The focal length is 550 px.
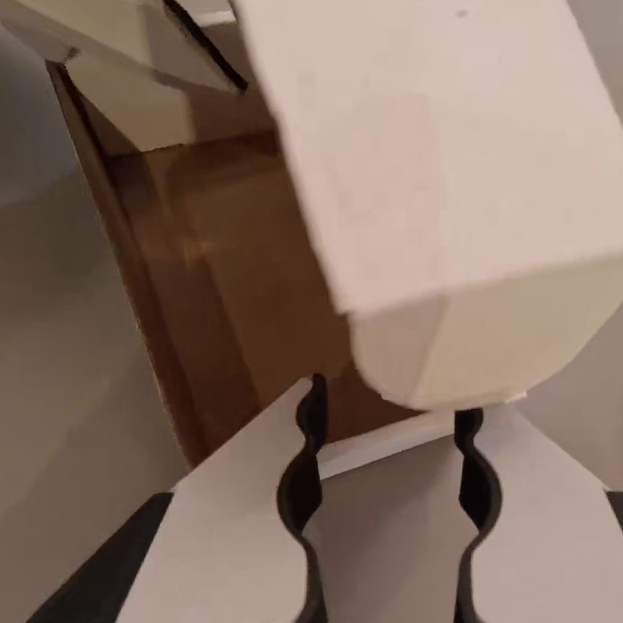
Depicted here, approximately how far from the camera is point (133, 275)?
21.4 centimetres

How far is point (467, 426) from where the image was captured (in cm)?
11.6

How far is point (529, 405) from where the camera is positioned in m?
0.222

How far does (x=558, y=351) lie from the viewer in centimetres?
8.7

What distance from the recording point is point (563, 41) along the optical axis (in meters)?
0.086

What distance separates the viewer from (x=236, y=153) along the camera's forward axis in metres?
0.258

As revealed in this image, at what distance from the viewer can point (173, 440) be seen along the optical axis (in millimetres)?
206

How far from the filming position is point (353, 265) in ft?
0.238

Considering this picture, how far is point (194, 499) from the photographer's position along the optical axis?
3.54 inches
